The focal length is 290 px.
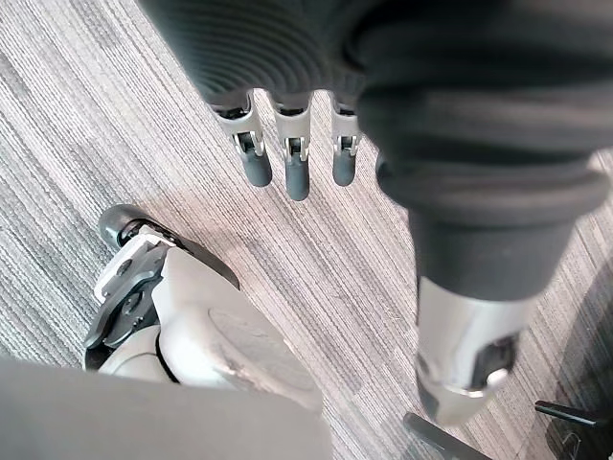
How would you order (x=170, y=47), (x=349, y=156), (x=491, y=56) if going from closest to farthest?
1. (x=491, y=56)
2. (x=170, y=47)
3. (x=349, y=156)

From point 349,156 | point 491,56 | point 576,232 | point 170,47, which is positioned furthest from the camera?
point 576,232

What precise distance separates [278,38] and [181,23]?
20 mm

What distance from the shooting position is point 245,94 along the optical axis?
9.4 centimetres

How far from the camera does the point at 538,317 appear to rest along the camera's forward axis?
59.9 centimetres

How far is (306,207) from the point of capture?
499mm

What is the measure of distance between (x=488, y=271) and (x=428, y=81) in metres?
0.034

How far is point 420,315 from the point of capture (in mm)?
65

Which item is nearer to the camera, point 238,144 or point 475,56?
point 475,56

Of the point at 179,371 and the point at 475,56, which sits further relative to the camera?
the point at 179,371

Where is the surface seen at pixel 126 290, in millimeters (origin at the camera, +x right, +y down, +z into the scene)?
(-116, 32, 176)

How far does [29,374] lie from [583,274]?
0.905m

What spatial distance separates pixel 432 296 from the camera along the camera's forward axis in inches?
2.36

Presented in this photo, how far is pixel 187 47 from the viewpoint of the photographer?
0.064m

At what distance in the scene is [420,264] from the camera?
6.0 cm

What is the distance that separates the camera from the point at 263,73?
0.068 metres

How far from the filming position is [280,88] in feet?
0.234

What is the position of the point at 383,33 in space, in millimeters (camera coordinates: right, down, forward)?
(10, -31, 43)

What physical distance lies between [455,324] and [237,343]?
6.2 centimetres

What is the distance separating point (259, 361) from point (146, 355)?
0.034 m

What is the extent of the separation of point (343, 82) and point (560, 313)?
792 millimetres

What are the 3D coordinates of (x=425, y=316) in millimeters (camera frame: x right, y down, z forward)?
(24, 17, 63)

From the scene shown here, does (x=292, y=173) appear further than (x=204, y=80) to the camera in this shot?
Yes
